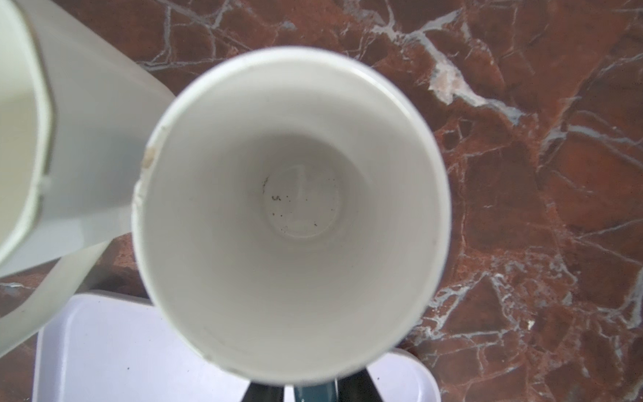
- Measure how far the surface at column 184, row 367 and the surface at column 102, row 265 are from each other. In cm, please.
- About 8.9 cm.
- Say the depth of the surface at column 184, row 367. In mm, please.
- About 167 mm.
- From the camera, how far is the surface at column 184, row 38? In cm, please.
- About 15.6 cm.
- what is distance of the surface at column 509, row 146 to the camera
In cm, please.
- About 17.0 cm.
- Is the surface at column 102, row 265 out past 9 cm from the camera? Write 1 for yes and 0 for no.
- 1
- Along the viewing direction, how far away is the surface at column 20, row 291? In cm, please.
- About 16.2 cm.
